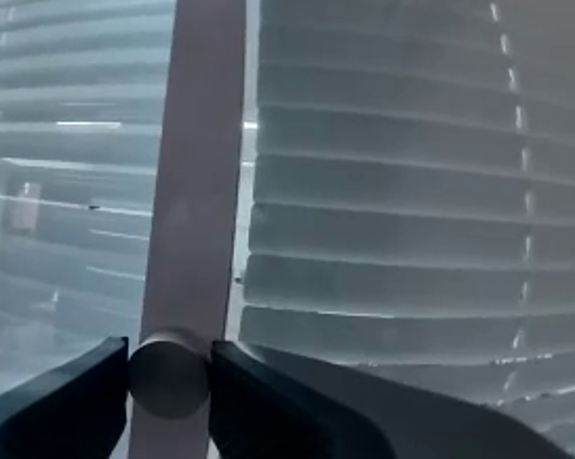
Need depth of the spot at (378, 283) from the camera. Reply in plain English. It's 0.16 metres away.
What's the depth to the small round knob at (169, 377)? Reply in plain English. The depth is 0.09 metres.
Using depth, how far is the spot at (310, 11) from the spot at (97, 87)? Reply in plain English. roughly 0.13 metres
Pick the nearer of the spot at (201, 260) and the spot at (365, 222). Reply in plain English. That's the spot at (201, 260).
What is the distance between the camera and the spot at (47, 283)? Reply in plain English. That's 0.14 metres.
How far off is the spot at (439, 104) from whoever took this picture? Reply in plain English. Somewhere near 0.16 metres.
